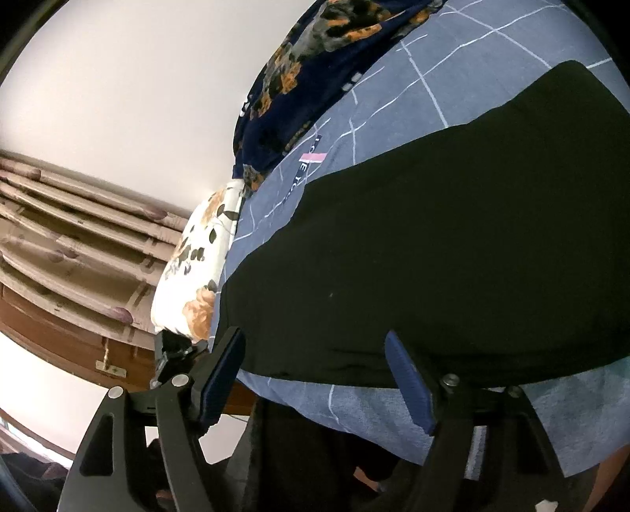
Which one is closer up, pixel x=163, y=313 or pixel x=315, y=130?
Pixel x=315, y=130 is closest.
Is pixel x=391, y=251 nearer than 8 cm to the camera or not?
Nope.
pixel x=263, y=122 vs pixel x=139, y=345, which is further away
It would be pixel x=139, y=345.
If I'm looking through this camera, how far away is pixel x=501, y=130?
Somewhere near 10.2 cm.
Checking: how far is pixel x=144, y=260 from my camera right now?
That's 93.2 cm.
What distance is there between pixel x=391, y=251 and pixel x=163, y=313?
I get 84.6 cm.
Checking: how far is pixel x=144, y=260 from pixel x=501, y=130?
122.9 cm
